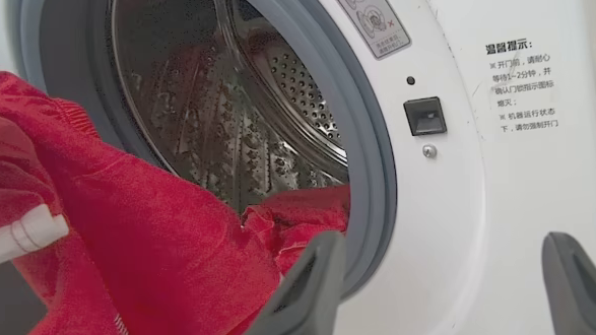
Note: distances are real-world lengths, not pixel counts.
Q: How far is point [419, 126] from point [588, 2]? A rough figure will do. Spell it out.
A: Twelve centimetres
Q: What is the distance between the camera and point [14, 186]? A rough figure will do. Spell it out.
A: Twenty-five centimetres
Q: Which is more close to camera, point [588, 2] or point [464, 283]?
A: Point [588, 2]
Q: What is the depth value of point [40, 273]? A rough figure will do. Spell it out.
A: Twenty-eight centimetres
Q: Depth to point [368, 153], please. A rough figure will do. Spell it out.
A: Thirty-one centimetres
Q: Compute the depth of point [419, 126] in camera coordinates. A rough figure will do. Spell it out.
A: Twenty-eight centimetres
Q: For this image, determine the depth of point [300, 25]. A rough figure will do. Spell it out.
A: Twenty-nine centimetres
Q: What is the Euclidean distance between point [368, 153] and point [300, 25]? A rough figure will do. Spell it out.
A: Eight centimetres
